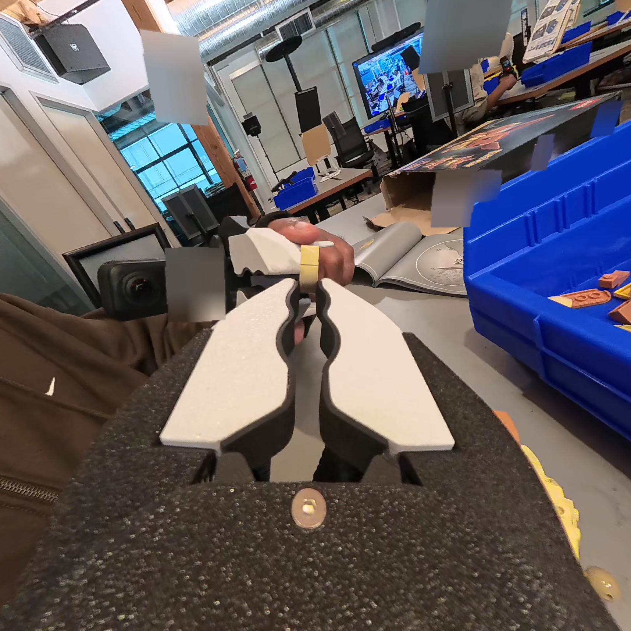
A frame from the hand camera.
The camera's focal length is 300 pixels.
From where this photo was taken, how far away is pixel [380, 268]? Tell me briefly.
The estimated depth of pixel [380, 268] from the camera is 42.5 cm.

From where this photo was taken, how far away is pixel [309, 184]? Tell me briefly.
The estimated depth of pixel [309, 184] from the camera is 186.6 cm.

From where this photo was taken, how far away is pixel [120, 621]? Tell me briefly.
The estimated depth of pixel [120, 621] from the camera is 4.0 cm.

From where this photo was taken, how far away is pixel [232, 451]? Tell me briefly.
The estimated depth of pixel [232, 451] from the camera is 6.5 cm.

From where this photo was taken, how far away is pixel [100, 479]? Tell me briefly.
The estimated depth of pixel [100, 479] from the camera is 5.7 cm.

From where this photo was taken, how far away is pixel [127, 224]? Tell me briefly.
The estimated depth of pixel [127, 224] from the camera is 309.4 cm.

